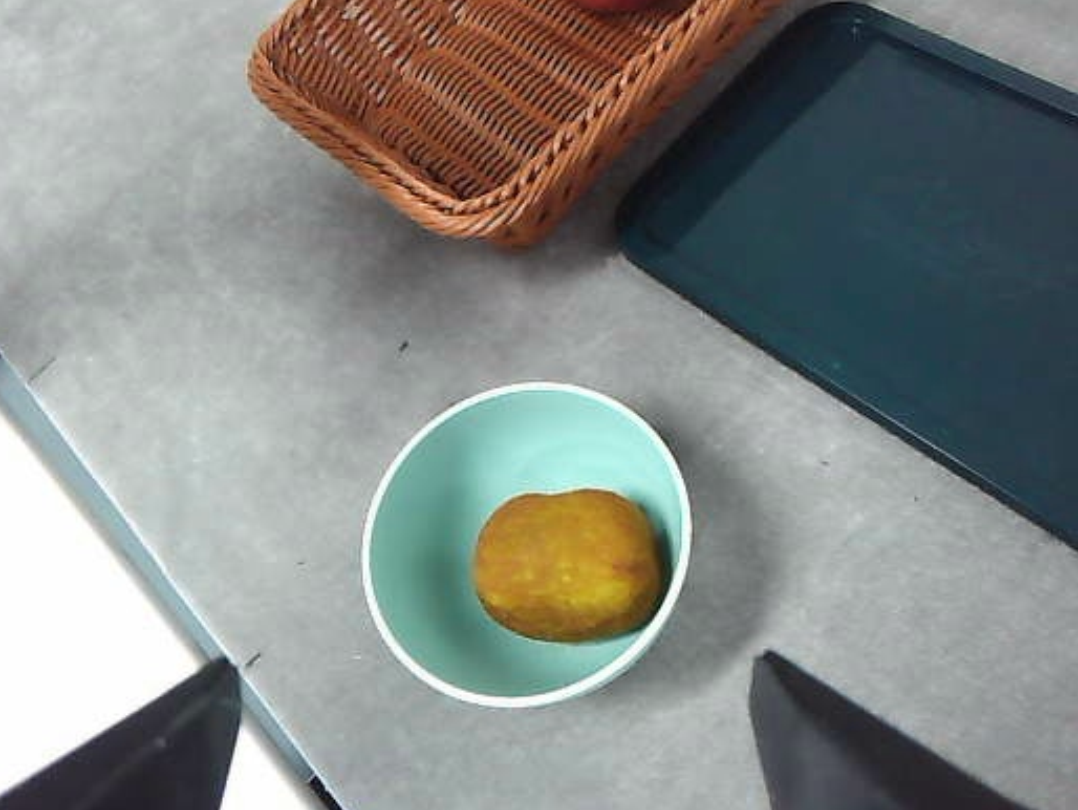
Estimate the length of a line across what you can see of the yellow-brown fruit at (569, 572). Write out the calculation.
Real size: about 5.5 cm
Edges: (569, 492), (569, 643)
Size in the image = 643 - 492 = 151 px
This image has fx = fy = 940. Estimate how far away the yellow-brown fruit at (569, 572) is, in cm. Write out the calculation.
Distance = focal length * real size / size in the image = 940 * 5.5 / 151 = 34.2 cm
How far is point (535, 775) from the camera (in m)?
0.353
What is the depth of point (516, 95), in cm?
47.5
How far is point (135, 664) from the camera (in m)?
0.418
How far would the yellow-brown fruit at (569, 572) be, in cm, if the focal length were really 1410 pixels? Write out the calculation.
Distance = focal length * real size / size in the image = 1410 * 5.5 / 151 = 51.4 cm
